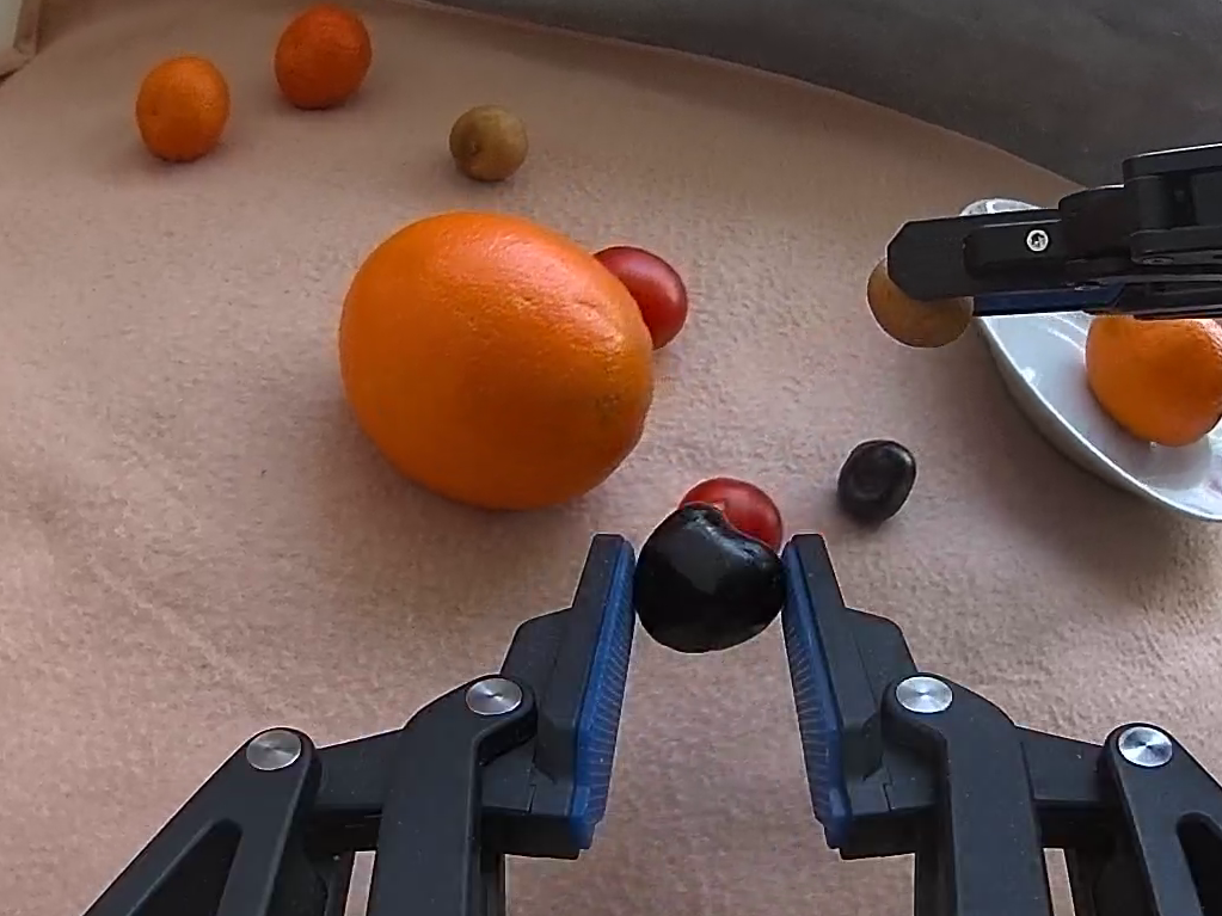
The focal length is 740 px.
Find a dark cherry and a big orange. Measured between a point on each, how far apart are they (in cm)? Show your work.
Dark cherry: at (706, 589), depth ≈ 11.1 cm
Big orange: at (493, 357), depth ≈ 13.7 cm
Offset in the image plane ≈ 5.5 cm
Depth offset = 13.7 - 11.1 = 2.6 cm
Total distance = √(offset in the image plane² + depth offset²) = √(5.5² + 2.6²) = 6.1 cm
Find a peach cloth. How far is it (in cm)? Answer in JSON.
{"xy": [88, 530], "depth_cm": 11.7}
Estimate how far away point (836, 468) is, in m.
0.21
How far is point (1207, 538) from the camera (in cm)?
24.9
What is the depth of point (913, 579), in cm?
19.1
